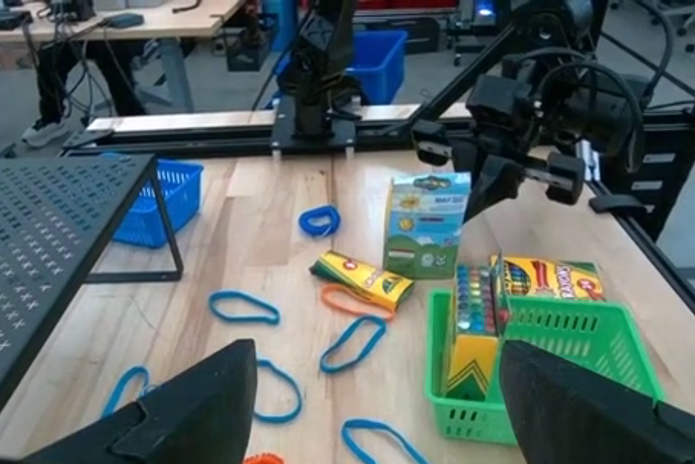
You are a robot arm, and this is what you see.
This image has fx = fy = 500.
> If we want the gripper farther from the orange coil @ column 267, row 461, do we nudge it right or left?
Right.
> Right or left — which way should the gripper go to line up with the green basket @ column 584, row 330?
Right.
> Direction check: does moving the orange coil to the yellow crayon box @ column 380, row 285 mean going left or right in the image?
Right.
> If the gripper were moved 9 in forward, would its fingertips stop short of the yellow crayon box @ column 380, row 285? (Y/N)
Y.
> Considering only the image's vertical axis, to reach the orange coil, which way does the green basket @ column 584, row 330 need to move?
Down.
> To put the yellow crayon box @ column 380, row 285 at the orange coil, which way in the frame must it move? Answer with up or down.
Down.
